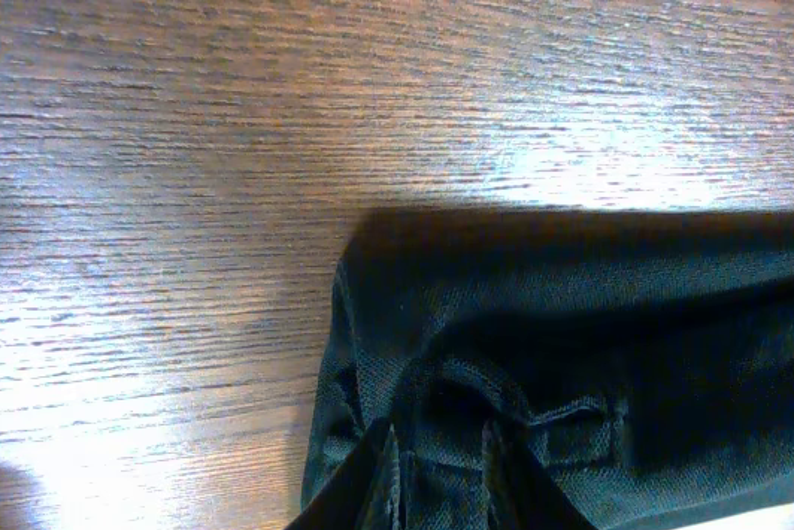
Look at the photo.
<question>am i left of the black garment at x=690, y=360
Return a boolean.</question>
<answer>true</answer>
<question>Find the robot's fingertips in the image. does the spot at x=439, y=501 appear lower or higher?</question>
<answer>The spot at x=439, y=501 is lower in the image.</answer>
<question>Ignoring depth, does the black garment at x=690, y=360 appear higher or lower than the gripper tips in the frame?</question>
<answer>The black garment at x=690, y=360 is higher in the frame.</answer>
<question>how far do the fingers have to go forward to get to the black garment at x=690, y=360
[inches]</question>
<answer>Measured along the approach axis, the fingertips are short of the black garment at x=690, y=360 by 1.7 inches.</answer>
